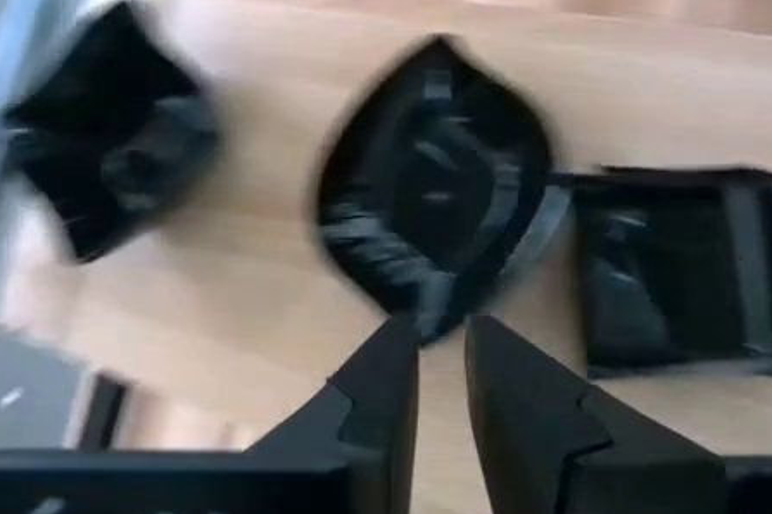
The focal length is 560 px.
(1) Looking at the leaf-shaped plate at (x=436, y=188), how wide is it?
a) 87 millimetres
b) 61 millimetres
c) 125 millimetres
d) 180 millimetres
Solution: a)
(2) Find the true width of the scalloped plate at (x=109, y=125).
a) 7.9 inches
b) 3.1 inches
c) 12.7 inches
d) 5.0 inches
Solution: b)
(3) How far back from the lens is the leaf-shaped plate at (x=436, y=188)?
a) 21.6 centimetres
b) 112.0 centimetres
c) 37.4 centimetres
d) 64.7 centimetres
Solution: a)
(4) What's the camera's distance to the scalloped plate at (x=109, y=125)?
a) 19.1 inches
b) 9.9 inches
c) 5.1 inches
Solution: b)
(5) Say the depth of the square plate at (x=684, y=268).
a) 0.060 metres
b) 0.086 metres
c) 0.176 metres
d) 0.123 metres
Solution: c)
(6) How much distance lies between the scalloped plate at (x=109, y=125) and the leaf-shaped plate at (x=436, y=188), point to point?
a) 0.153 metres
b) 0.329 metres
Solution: a)
